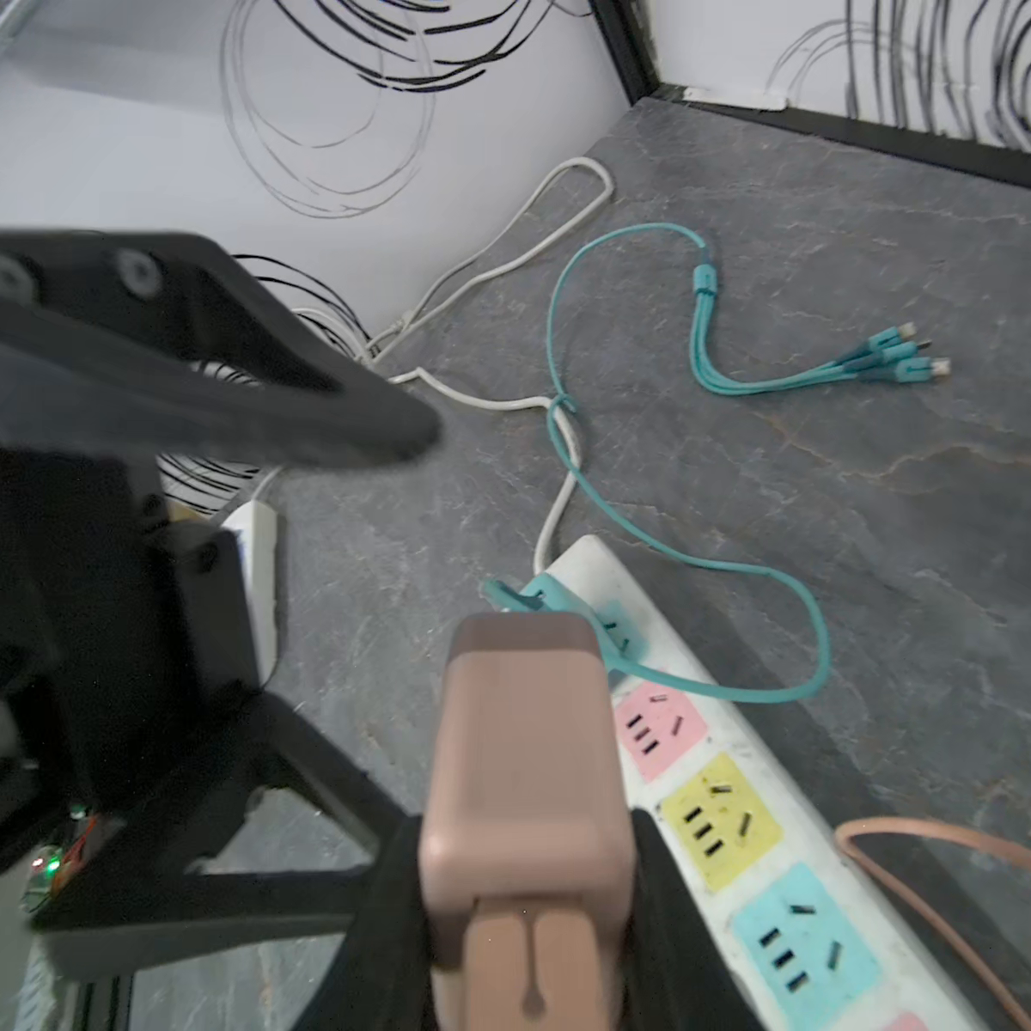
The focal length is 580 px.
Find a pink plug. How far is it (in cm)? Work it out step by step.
Position in the image: (527, 759)
Edges: (423, 821), (631, 821)
Apparent size = 631 − 423 = 208 px
Real size ≈ 2.5 cm
Distance from the camera = focal length × real size ÷ apparent size = 580 × 2.5 ÷ 208 = 7.0 cm
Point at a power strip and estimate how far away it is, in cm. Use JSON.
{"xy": [724, 786], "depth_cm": 22.2}
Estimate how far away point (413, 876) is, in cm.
7.7
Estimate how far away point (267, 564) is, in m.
0.530
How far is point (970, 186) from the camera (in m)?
0.327
